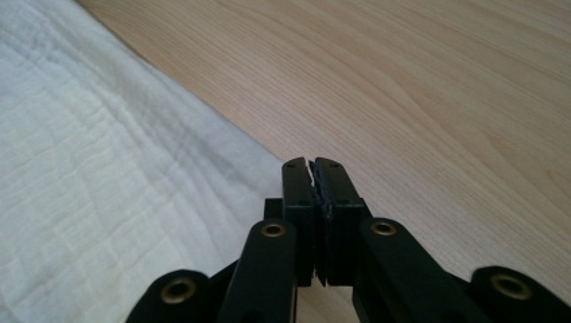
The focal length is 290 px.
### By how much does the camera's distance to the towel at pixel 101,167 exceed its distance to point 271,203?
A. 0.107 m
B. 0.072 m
B.

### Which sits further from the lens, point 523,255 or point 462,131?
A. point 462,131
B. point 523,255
A.

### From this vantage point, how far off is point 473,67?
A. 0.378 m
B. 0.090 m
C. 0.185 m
C.

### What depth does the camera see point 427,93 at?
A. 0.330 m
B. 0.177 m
B.

